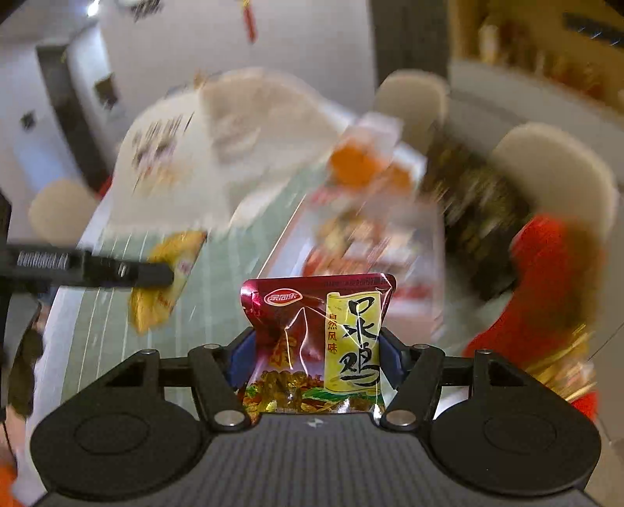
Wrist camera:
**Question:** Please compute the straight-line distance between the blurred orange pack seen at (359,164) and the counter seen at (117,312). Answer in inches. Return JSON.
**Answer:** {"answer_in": 18.9}

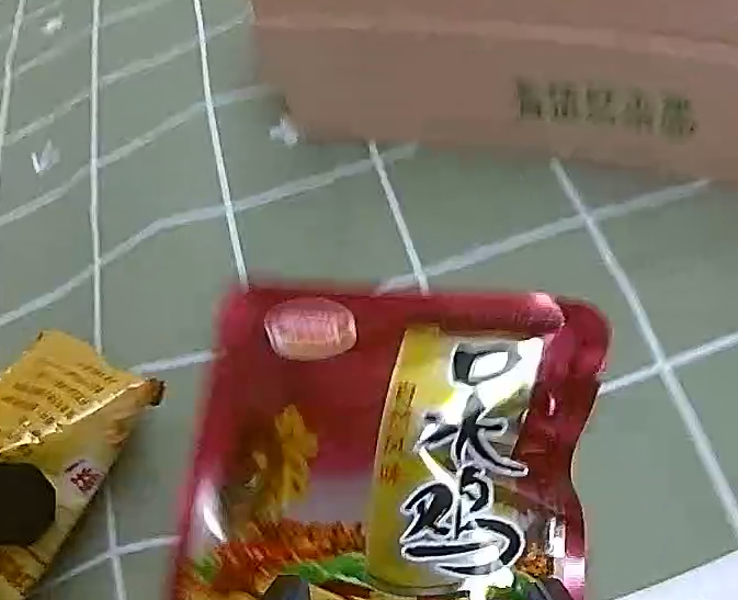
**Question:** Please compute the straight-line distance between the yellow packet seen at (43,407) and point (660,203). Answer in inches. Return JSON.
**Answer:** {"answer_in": 6.7}

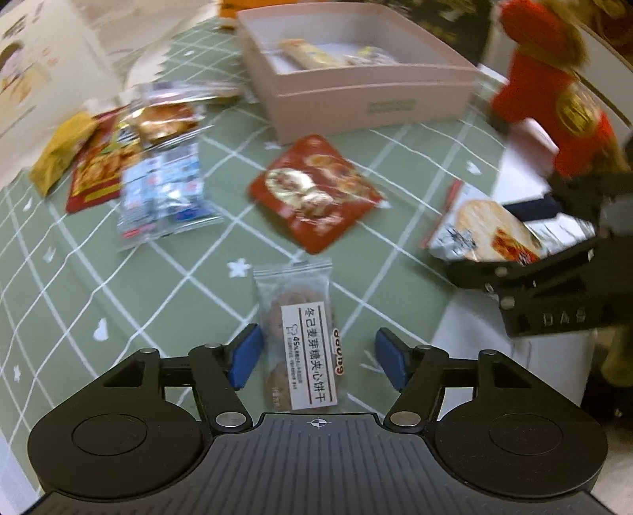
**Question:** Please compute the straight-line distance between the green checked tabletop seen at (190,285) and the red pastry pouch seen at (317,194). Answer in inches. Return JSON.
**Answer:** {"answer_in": 3.9}

